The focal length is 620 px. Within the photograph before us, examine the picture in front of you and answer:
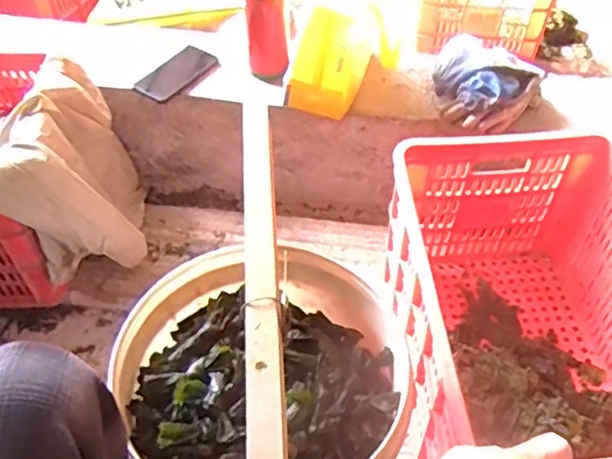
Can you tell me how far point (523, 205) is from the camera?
41.44 inches

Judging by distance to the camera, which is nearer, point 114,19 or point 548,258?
point 548,258

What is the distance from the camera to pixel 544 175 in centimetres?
100.7

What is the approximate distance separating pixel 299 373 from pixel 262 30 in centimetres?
68.4

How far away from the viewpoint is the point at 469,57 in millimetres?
1135

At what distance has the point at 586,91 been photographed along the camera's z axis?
1.343 metres

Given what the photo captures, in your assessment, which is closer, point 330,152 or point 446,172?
point 446,172

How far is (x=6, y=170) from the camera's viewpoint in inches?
34.66

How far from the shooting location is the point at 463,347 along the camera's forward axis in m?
0.995

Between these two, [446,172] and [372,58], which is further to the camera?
[372,58]

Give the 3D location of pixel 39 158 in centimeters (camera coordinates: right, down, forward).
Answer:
(-37.8, -10.0, 90.8)

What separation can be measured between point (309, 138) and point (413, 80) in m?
0.229

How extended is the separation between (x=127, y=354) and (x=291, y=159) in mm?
662

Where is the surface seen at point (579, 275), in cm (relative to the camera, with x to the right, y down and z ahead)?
(48.2, 8.2, 107.3)

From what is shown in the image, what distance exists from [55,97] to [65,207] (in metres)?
0.194

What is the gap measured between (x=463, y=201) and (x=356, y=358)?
441 millimetres

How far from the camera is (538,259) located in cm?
116.0

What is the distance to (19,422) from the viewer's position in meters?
0.455

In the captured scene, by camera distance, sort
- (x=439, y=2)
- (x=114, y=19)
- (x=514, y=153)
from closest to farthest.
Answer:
(x=514, y=153) < (x=114, y=19) < (x=439, y=2)

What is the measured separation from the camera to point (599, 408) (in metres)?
0.906

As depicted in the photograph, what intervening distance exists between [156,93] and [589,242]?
2.652 feet

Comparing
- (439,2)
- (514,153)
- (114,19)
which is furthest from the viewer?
(439,2)

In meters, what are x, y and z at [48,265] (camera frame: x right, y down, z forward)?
(-0.413, 0.060, 1.019)
